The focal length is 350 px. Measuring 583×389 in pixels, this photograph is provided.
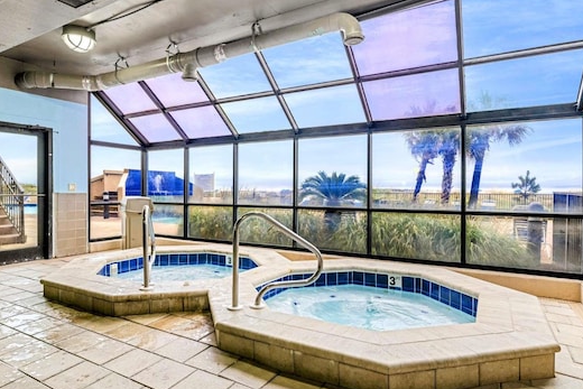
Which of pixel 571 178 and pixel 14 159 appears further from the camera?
pixel 14 159

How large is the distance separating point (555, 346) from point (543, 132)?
3094 mm

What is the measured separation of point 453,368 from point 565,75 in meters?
3.76

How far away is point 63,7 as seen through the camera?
3.05 meters

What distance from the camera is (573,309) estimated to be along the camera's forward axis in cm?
386

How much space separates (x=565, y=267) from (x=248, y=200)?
476 cm

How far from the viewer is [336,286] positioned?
15.8ft

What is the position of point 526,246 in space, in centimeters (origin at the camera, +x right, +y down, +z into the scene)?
(294, 65, 462)

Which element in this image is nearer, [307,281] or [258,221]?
[307,281]

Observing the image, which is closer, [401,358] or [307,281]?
[401,358]

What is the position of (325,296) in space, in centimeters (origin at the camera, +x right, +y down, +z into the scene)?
(43, 131, 455)

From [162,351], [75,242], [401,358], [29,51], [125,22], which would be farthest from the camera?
[75,242]

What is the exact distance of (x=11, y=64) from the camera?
212 inches

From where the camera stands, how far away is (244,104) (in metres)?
6.05

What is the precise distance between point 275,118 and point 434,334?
4.47 m

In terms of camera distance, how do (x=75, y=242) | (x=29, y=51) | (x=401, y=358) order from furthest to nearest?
(x=75, y=242), (x=29, y=51), (x=401, y=358)

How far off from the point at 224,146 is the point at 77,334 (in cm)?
472

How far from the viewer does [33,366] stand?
2338 millimetres

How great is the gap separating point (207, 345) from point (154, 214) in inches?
227

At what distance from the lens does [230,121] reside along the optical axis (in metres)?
6.50

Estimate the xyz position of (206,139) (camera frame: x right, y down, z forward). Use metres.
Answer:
(-1.77, -1.14, 7.15)

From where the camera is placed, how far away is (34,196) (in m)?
5.79

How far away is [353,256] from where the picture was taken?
561cm
